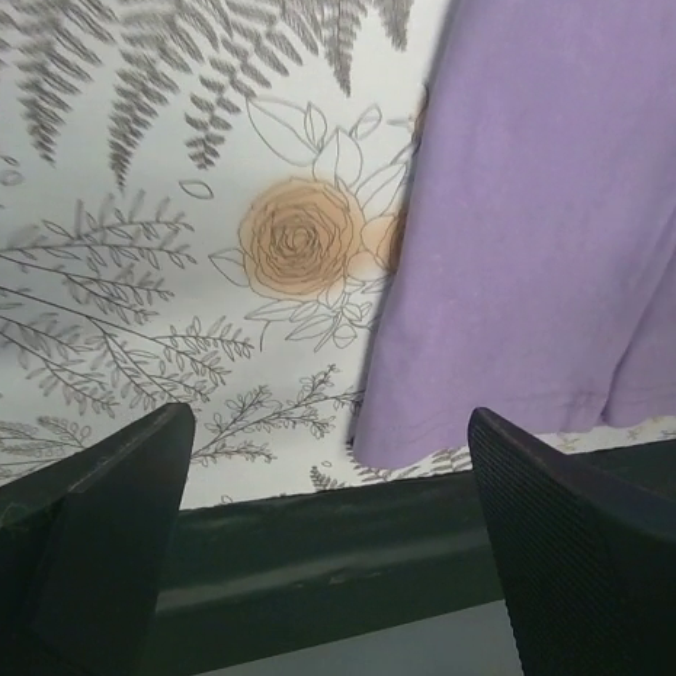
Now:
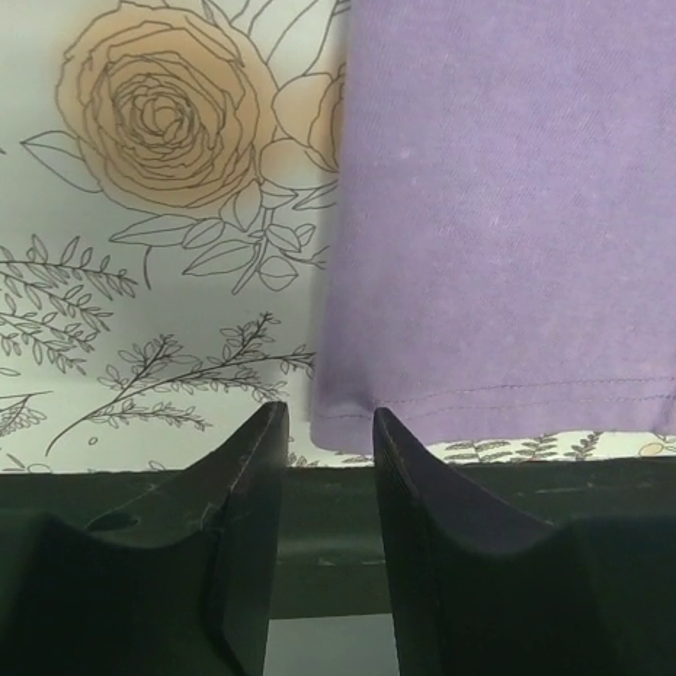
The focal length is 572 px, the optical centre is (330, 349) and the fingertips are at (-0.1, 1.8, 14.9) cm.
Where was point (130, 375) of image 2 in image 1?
[229, 420]
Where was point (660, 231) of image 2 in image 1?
[563, 298]
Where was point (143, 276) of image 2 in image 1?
[259, 343]
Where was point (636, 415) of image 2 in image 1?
[552, 419]
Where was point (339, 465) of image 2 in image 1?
[359, 484]
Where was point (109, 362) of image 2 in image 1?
[217, 410]
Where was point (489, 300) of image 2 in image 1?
[469, 344]
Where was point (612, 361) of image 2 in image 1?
[536, 383]
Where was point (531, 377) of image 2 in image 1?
[489, 397]
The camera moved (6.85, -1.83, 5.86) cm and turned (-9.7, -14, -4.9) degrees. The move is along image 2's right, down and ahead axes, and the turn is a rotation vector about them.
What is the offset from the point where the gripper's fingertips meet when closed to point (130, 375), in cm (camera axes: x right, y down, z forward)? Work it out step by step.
Same point in image 1: (229, 420)
Lens distortion: small
Without the rotation = (229, 420) rotated by (9.7, 14, 4.9) degrees = (369, 319)
Parallax in x = 369 - 130 = 239 px
Pixels from centre = 369 - 330 = 39 px
Depth = (focal length · move right - pixels from centre · move ahead) / parallax = (572 · 6.85 - 39 · 5.86) / 239 = (3918.2 - 228.54) / 239 = 3689.66 / 239 = 15.4 cm
Right of the camera = (x - centre x) · depth / focal length = (130 - 330) · 15.4 / 572 = -5.4 cm
Down from the camera = (y - centre y) · depth / focal length = (375 - 349) · 15.4 / 572 = 0.7 cm
From the fingertips = (right, down, depth) - fingertips = (-5.4, 0.7, 15.4) - (-0.1, 1.8, 14.9) = (-5.3, -1.1, 0.5) cm
If I closed now, would that point be between the fingertips? no
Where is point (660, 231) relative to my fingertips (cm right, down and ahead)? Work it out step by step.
Same point in image 1: (563, 298)
Lens distortion: small
Without the rotation = (563, 298) rotated by (9.7, 14, 4.9) degrees = (768, 213)
Parallax in x = 768 - 660 = 108 px
Pixels from centre = 768 - 330 = 438 px
Depth = (focal length · move right - pixels from centre · move ahead) / parallax = (572 · 6.85 - 438 · 5.86) / 108 = (3918.2 - 2566.68) / 108 = 1351.52 / 108 = 12.5 cm
Right of the camera = (x - centre x) · depth / focal length = (660 - 330) · 12.5 / 572 = 7.2 cm
Down from the camera = (y - centre y) · depth / focal length = (231 - 349) · 12.5 / 572 = -2.6 cm
From the fingertips = (right, down, depth) - fingertips = (7.2, -2.6, 12.5) - (-0.1, 1.8, 14.9) = (7.3, -4.4, -2.4) cm
If I closed now, would that point be between the fingertips? no
